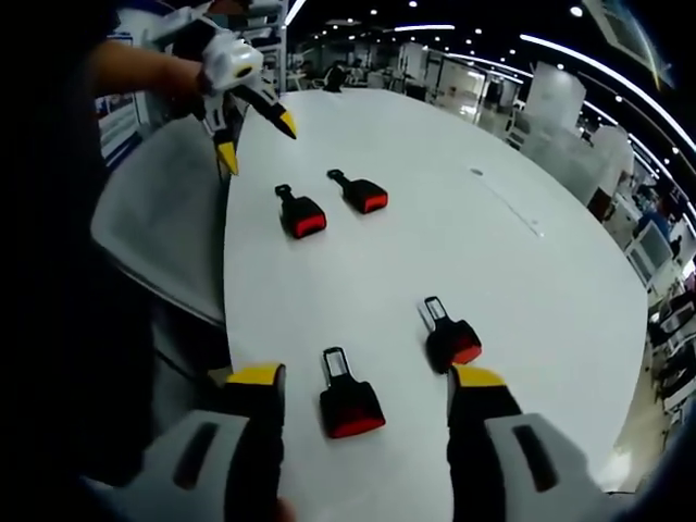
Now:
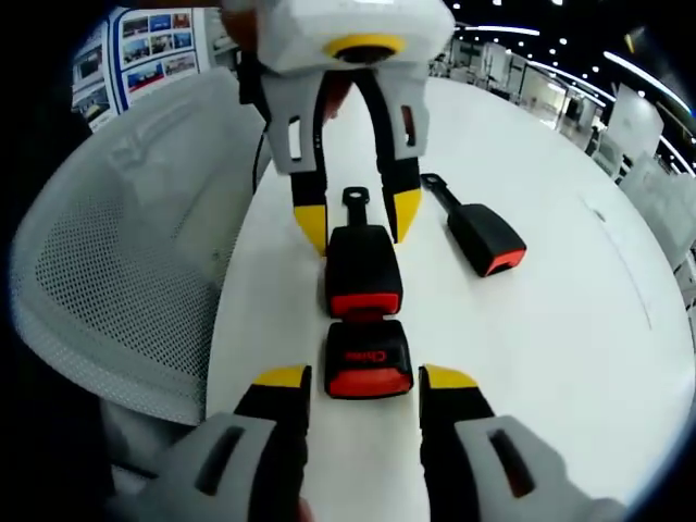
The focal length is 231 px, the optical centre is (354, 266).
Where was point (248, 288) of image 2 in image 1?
[239, 242]
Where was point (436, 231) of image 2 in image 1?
[337, 198]
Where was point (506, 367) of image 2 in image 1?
[385, 250]
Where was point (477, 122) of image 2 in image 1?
[376, 126]
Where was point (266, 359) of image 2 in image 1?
[257, 267]
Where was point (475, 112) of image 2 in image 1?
[377, 117]
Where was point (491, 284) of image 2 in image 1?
[371, 217]
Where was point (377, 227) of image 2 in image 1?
[303, 199]
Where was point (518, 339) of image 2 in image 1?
[391, 238]
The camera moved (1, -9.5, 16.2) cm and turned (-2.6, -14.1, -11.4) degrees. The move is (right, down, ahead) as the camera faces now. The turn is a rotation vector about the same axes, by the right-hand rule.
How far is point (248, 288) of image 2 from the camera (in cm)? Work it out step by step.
Same point in image 1: (239, 242)
Lens distortion: too large to triangulate
Depth ≈ 17.8 cm
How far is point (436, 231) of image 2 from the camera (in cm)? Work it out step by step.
Same point in image 1: (337, 198)
Lens distortion: small
Corrected for the turn = (337, 198) rotated by (2.6, 14.1, 11.4) degrees = (410, 189)
Parallax in y = 189 − 231 = -42 px
Pixels from centre = 189 − 266 = -77 px
Depth = (focal length × move down − pixels from centre × move ahead) / parallax = (231 × (-9.5) − (-77) × 16.2) / (-42) = (-2194.5 − (-1247.4)) / (-42) = -947.1 / (-42) = 22.6 cm
